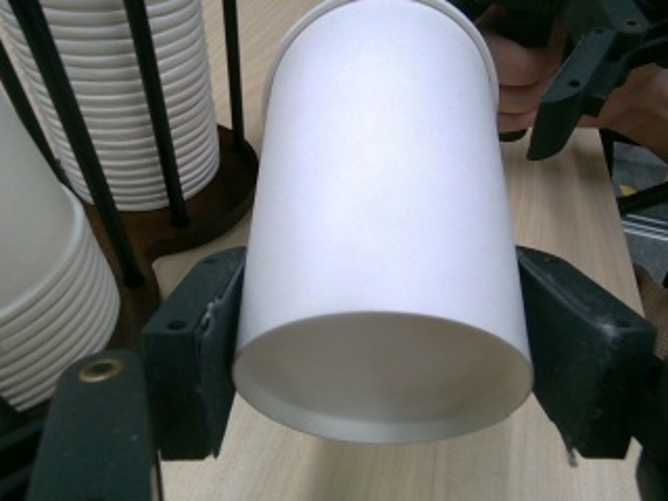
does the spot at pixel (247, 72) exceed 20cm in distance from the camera Yes.
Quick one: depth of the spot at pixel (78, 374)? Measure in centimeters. 6.2cm.
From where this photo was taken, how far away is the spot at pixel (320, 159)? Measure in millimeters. 78mm.
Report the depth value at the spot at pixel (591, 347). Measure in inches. 2.6in.
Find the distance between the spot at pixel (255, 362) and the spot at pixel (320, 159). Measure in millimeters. 36mm.
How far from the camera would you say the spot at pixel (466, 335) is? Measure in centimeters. 6.6cm.
